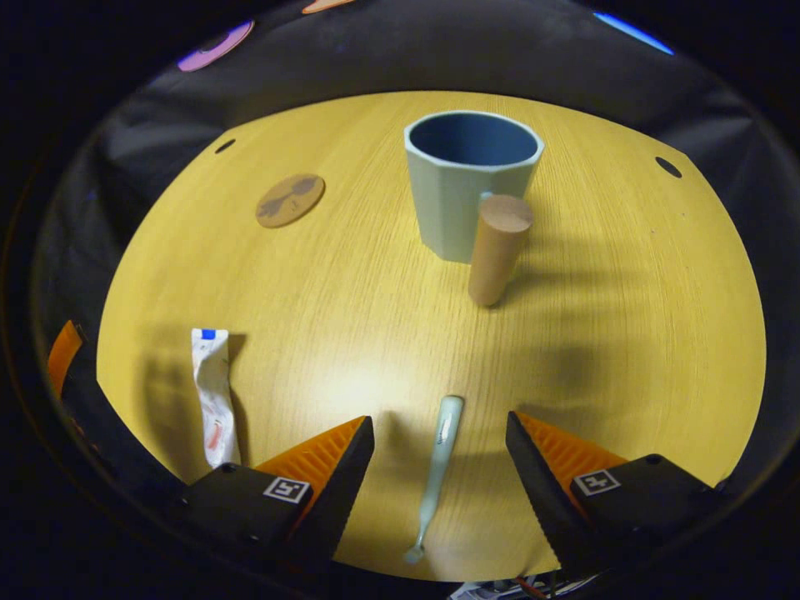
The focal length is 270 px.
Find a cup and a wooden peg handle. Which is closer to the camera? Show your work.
Cup: at (474, 151), depth ≈ 16.1 cm
Wooden peg handle: at (504, 223), depth ≈ 9.4 cm
Depths: 9.4 < 16.1
Closer: wooden peg handle
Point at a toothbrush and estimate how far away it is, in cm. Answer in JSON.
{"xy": [452, 402], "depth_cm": 15.5}
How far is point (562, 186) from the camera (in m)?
0.223
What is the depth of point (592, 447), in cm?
9.1
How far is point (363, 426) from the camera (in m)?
0.127
